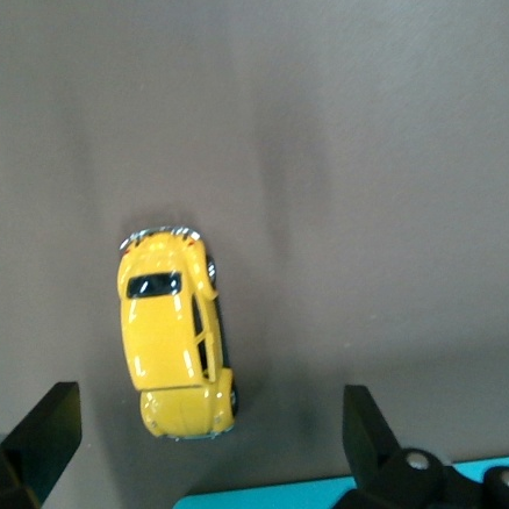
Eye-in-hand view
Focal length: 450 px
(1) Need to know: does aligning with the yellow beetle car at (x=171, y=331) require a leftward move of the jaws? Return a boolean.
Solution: True
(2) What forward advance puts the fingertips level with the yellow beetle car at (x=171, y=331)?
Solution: 4.6 centimeters.
